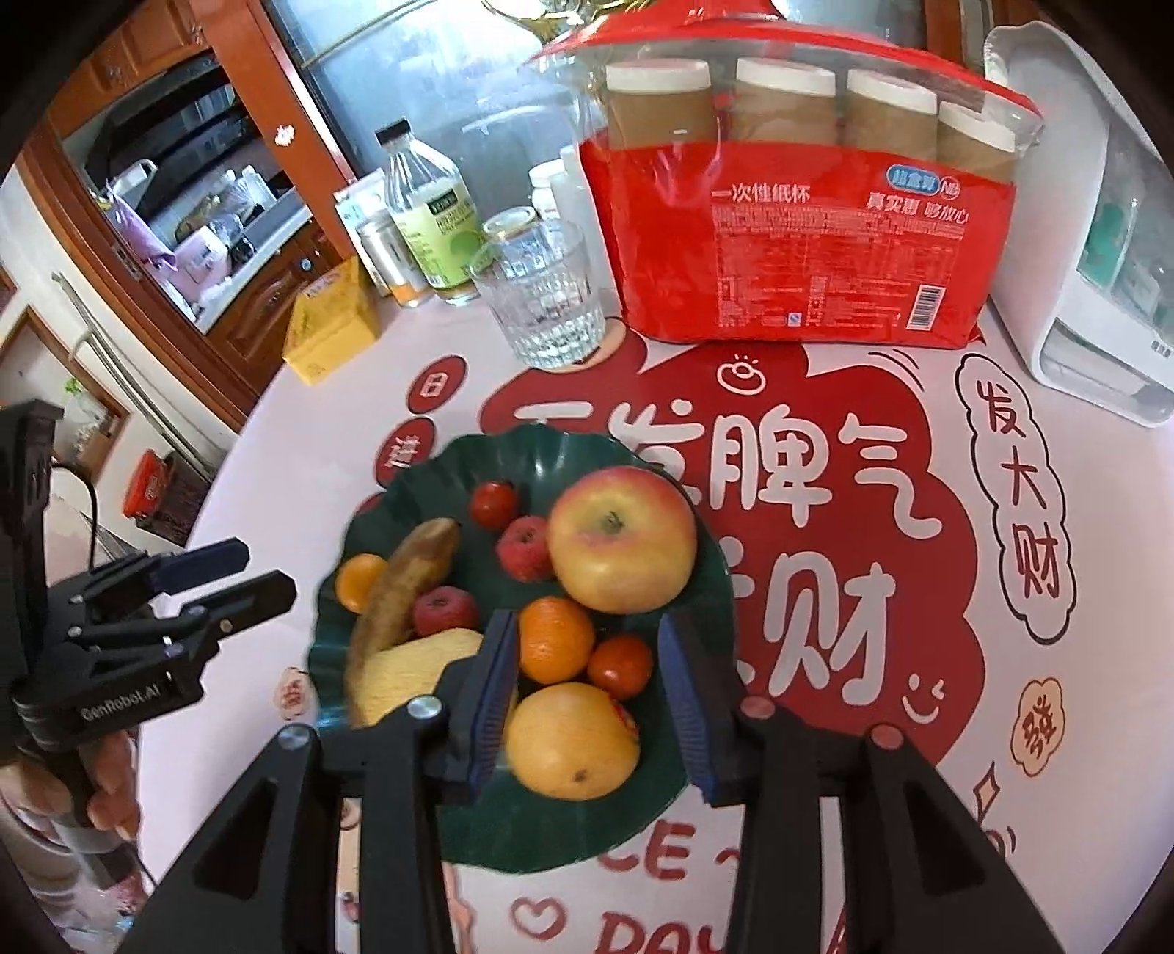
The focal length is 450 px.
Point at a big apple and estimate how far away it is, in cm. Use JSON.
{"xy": [621, 531], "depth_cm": 17.9}
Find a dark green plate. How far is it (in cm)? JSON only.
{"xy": [515, 829], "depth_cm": 16.6}
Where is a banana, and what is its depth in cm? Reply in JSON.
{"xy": [417, 568], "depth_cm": 22.4}
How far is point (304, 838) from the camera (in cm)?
4.3
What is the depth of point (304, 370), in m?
0.394
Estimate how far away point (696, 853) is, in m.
0.158
